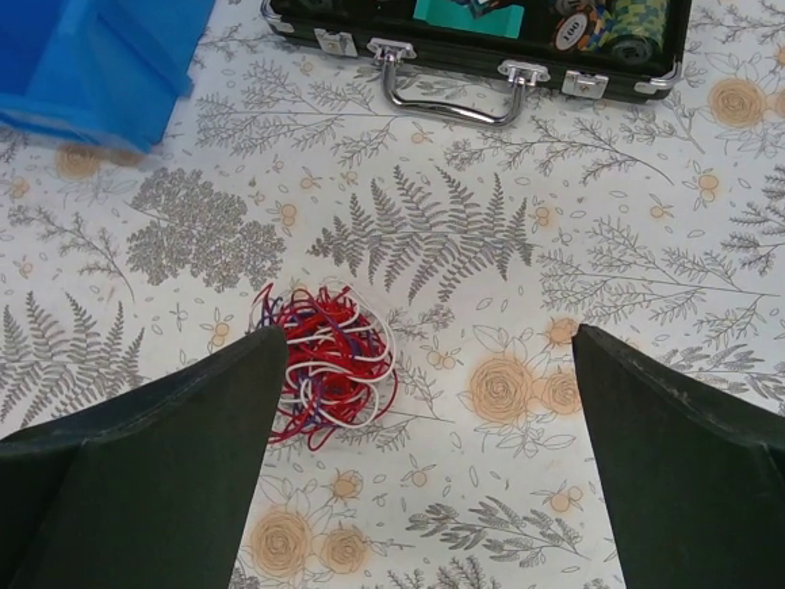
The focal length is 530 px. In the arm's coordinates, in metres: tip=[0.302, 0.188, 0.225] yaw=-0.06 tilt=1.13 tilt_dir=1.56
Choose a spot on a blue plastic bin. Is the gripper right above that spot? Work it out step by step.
Blue plastic bin: at (103, 16)
Spot straight below the gripper: (462, 378)
Offset right in the image ≈ -0.212 m
Offset up in the image ≈ 0.209 m
Image right, in the arm's axes = (cos(yaw), sin(yaw)) = (cos(-0.06), sin(-0.06)) = (0.998, -0.060)
Image up, in the arm's axes = (-sin(yaw), cos(yaw)) = (0.060, 0.998)
Move = offset right * image right + offset up * image up = -0.212 * (0.998, -0.060) + 0.209 * (0.060, 0.998) = (-0.199, 0.221) m
New position = tip + move = (0.302, 0.188) + (-0.199, 0.221) = (0.103, 0.409) m
Length of the move = sqrt((-0.199)^2 + 0.221^2) = 0.297 m
Lined up (within 0.02 m)? 0.297 >= 0.02, so no
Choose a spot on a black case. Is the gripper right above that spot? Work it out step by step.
Black case: at (593, 75)
Spot straight below the gripper: (462, 378)
Offset right in the image ≈ 0.090 m
Offset up in the image ≈ 0.196 m
Image right, in the arm's axes = (cos(yaw), sin(yaw)) = (cos(-0.06), sin(-0.06)) = (0.998, -0.060)
Image up, in the arm's axes = (-sin(yaw), cos(yaw)) = (0.060, 0.998)
Move = offset right * image right + offset up * image up = 0.090 * (0.998, -0.060) + 0.196 * (0.060, 0.998) = (0.102, 0.190) m
New position = tip + move = (0.302, 0.188) + (0.102, 0.190) = (0.404, 0.378) m
Length of the move = sqrt(0.102^2 + 0.190^2) = 0.216 m
Lined up (within 0.02 m)? 0.216 >= 0.02, so no
